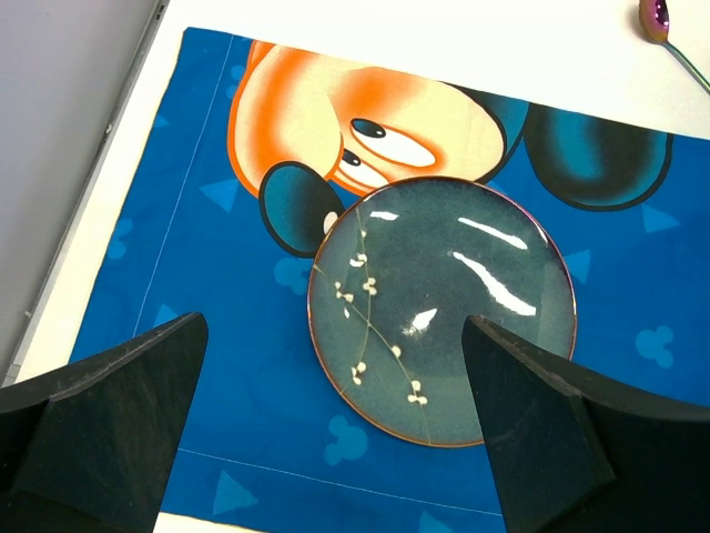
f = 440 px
farther from camera: the spot at (205,470) than the spot at (180,39)? Answer yes or no.
no
Where along the depth axis is the round blue-grey plate located at (443,321), counting from the camera in centimetres?
35.5 cm
What distance separates the spot at (432,500) from the camera in centimetres?
32.5 cm
How far is the spot at (103,94) located from the round blue-grey plate located at (443,321) in centimetres?
38.7 cm
